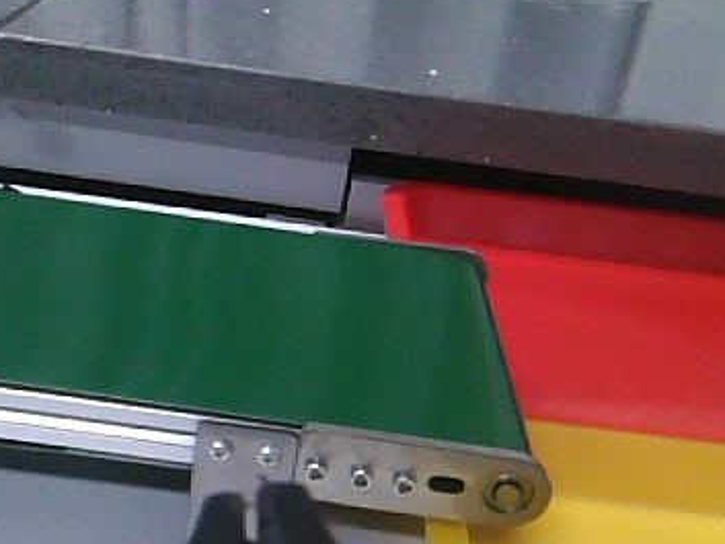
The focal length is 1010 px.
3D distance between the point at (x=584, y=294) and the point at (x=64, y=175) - 331 mm
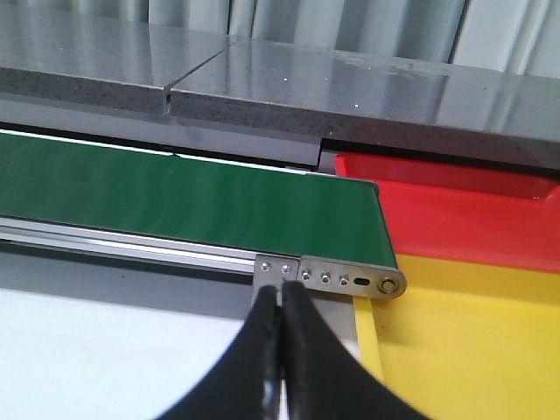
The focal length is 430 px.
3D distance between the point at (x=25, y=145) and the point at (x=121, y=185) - 133 mm
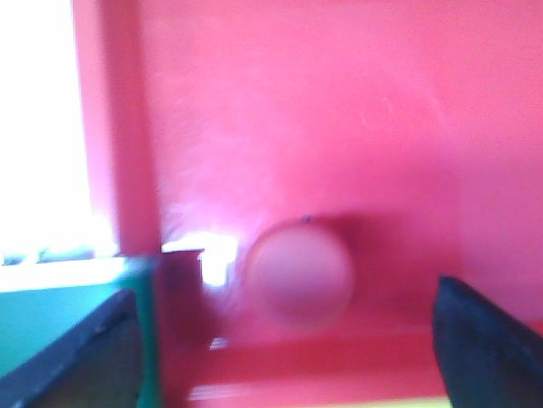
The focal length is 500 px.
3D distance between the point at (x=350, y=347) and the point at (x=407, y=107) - 117 mm
